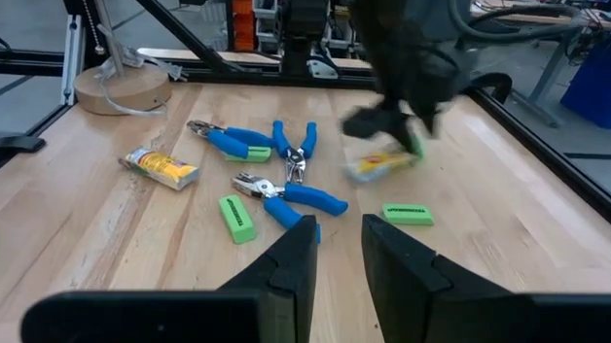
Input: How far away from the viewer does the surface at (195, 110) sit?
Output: The distance between the lens and the surface at (195, 110) is 51.3 cm.
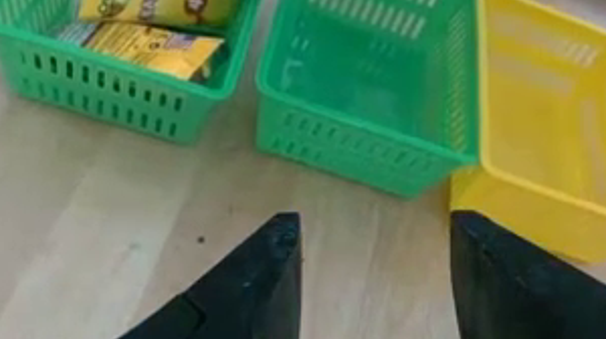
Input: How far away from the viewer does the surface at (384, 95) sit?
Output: The distance between the lens and the surface at (384, 95) is 39.9 cm.
